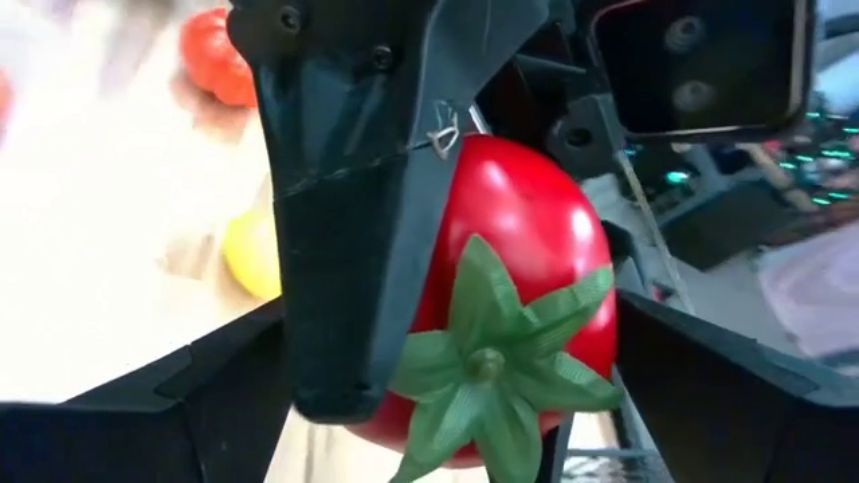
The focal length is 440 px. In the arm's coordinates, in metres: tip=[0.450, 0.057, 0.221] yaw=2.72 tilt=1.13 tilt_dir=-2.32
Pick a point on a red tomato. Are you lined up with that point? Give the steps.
Red tomato: pixel (517, 203)
Spot straight below the gripper: (471, 314)
Gap right in the picture ≈ -0.020 m (measured parallel to the ground, though from here the point appears right of the landing spot)
Gap up in the picture ≈ 0.000 m
Picture right, in the arm's axes = (cos(yaw), sin(yaw)) = (cos(2.72), sin(2.72)) = (-0.912, 0.409)
Picture up, in the arm's axes = (-sin(yaw), cos(yaw)) = (-0.409, -0.912)
Move = gap right × picture right + gap up × picture up = -0.020 × (-0.912, 0.409) + 0.000 × (-0.409, -0.912) = (0.018, -0.008) m
Goal = tip + move = (0.450, 0.057) + (0.018, -0.008) = (0.468, 0.049) m
Distance to move = √(0.018² + (-0.008)²) = 0.01970 m
Lined up (within 0.02 m)? 0.01970 < 0.02, so yes
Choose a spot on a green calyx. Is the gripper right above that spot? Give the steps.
Green calyx: pixel (487, 373)
Spot straight below the gripper: (471, 314)
Gap right in the picture ≈ -0.018 m (measured parallel to the ground, though from here the point appears right of the landing spot)
Gap up in the picture ≈ -0.027 m
Picture right, in the arm's axes = (cos(yaw), sin(yaw)) = (cos(2.72), sin(2.72)) = (-0.912, 0.409)
Picture up, in the arm's axes = (-sin(yaw), cos(yaw)) = (-0.409, -0.912)
Move = gap right × picture right + gap up × picture up = -0.018 × (-0.912, 0.409) + (-0.027) × (-0.409, -0.912) = (0.027, 0.017) m
Goal = tip + move = (0.450, 0.057) + (0.027, 0.017) = (0.477, 0.074) m
Distance to move = √(0.027² + 0.017²) = 0.032 m
Lined up (within 0.02 m)? 0.032 ≥ 0.02, so no
